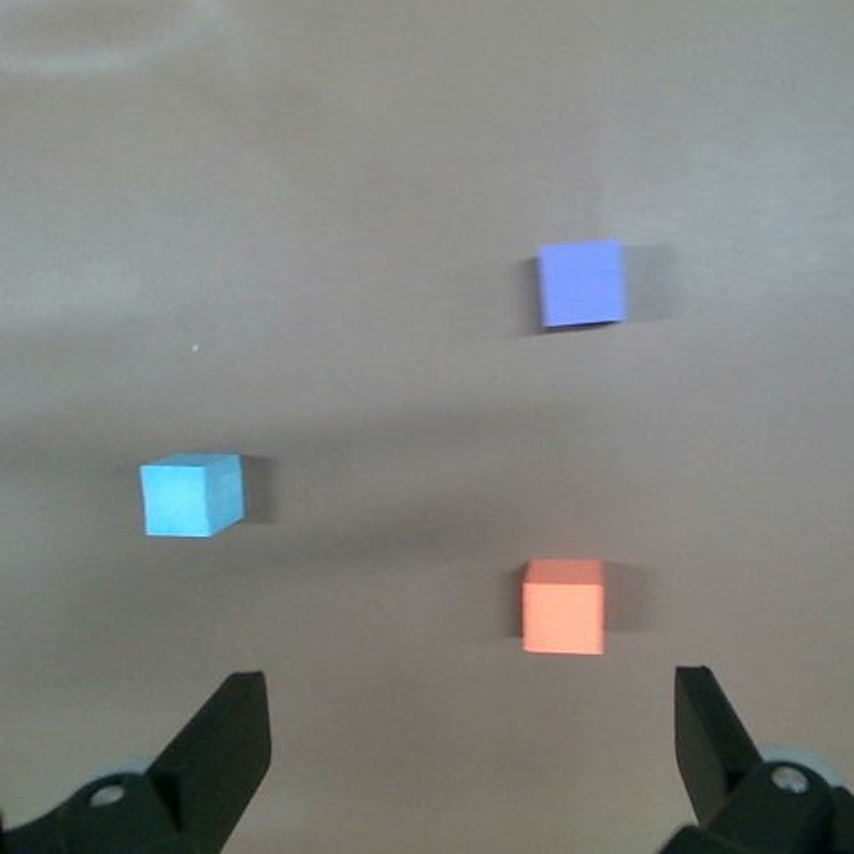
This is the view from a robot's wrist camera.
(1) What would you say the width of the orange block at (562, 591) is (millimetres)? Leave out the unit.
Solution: 65
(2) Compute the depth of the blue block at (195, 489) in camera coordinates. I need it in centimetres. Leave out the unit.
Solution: 57.6
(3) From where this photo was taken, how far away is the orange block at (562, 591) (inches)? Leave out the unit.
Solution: 22.1
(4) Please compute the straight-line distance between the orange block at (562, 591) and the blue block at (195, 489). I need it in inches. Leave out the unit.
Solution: 12.5
